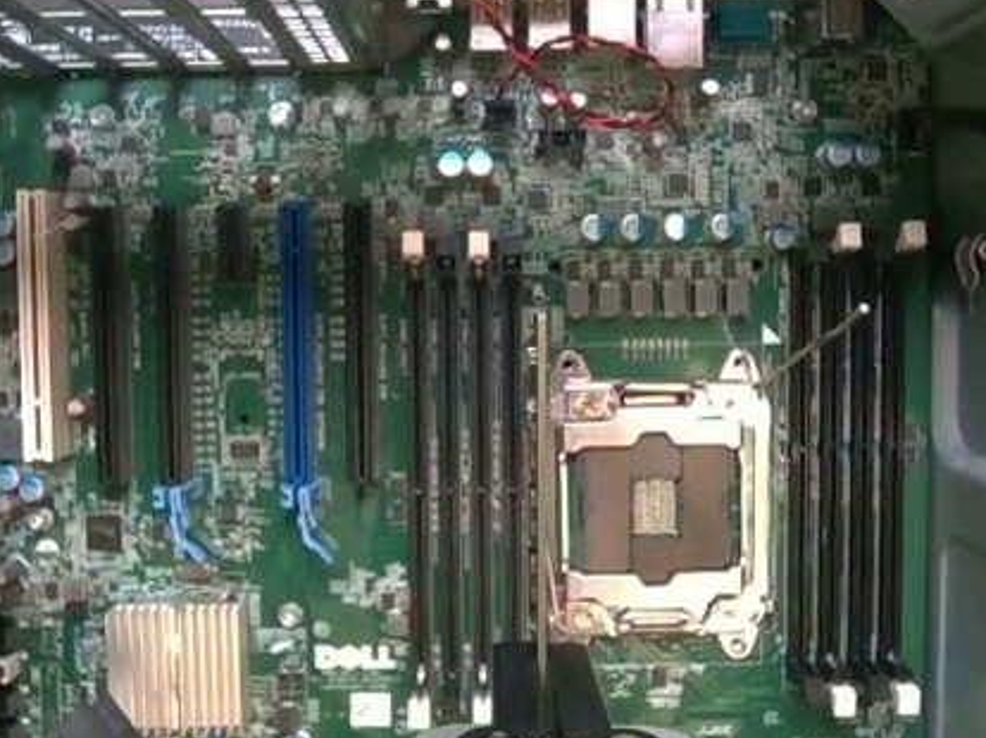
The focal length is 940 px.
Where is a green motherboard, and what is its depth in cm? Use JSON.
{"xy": [286, 363], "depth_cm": 30.3}
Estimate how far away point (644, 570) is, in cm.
30.9
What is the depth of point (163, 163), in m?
0.307
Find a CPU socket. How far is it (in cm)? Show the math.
Pixel: (660, 458)
Opposite edges: (660, 384), (660, 632)
Size in the image = 632 - 384 = 248 px
Real size ≈ 8.2 cm
Depth = focal length × real size / size in the image = 940 × 8.2 / 248 = 31.1 cm
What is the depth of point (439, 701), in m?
0.309
